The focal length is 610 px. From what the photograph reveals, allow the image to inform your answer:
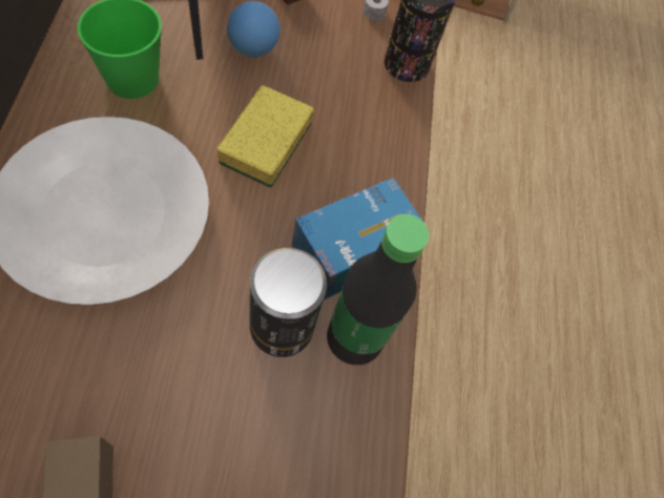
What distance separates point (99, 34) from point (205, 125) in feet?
0.528

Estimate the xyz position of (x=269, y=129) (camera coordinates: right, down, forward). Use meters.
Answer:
(-0.072, -0.138, 0.698)

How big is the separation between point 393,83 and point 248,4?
207mm

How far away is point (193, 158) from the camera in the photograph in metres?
0.677

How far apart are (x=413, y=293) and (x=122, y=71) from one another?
42.4cm

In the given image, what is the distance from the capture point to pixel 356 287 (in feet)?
1.607

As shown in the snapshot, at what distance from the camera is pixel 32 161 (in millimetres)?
657

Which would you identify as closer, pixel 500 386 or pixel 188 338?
pixel 188 338

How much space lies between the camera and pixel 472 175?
5.982 ft

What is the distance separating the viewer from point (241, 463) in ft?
1.843

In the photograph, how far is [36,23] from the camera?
42.08 inches

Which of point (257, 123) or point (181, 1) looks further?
point (181, 1)

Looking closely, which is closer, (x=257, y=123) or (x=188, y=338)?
(x=188, y=338)

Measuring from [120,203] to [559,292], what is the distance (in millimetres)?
1343

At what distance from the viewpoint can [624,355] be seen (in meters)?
1.624

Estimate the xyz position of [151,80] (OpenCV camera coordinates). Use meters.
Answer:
(-0.216, -0.202, 0.718)

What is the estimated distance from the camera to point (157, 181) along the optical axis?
0.679 meters

